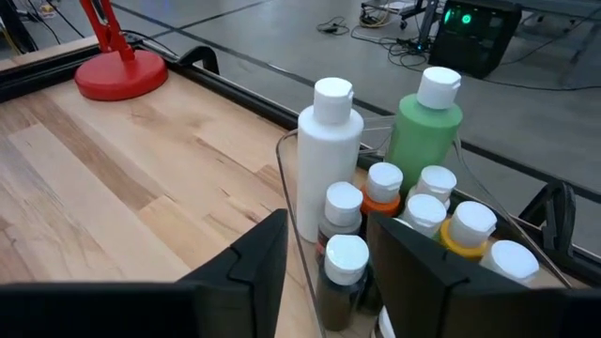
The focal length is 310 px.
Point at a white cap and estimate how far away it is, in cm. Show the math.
Location: (441, 79)
Edge pixels: (432, 108), (444, 68)
Apparent size = √((444 − 432)² + (108 − 68)²) = 42 px
Real size ≈ 3.2 cm
Depth = focal length × real size / apparent size = 310 × 3.2 / 42 = 23.6 cm
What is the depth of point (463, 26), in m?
2.399
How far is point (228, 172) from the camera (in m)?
0.386
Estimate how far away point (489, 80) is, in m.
2.404
